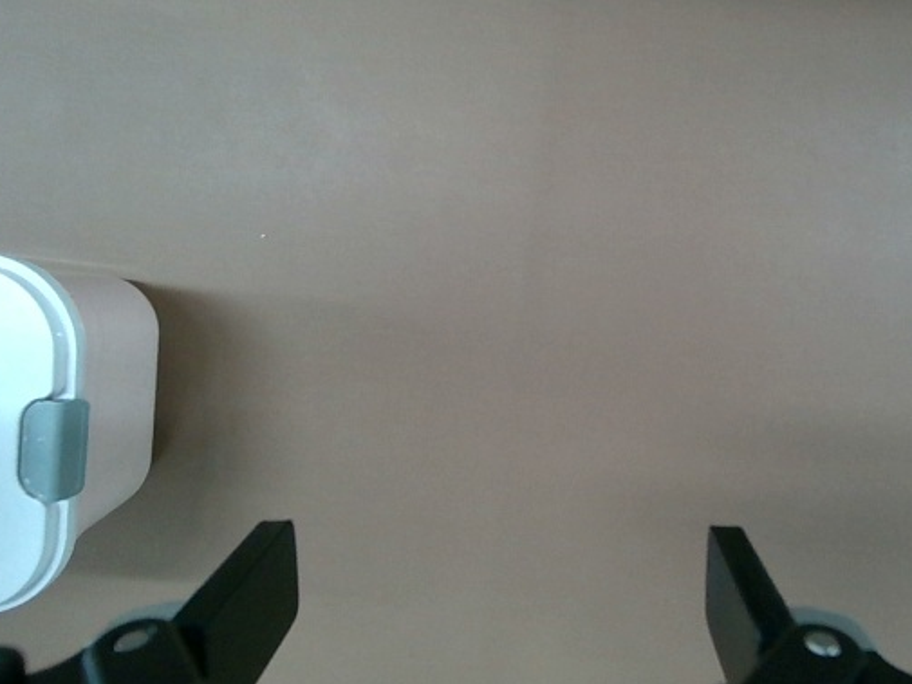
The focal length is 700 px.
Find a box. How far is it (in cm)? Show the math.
Pixel: (67, 342)
Edge pixels: (65, 275), (65, 567)
Size in the image = 567 − 275 = 292 px
Physical size ≈ 19.6 cm
Depth = focal length × physical size / size in the image = 700 × 19.6 / 292 = 47.0 cm
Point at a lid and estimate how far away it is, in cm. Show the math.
Pixel: (31, 414)
Edge pixels: (30, 266), (30, 598)
Size in the image = 598 − 266 = 332 px
Physical size ≈ 21.9 cm
Depth = focal length × physical size / size in the image = 700 × 21.9 / 332 = 46.2 cm
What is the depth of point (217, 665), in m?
0.117
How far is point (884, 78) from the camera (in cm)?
56.2
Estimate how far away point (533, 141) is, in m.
0.571
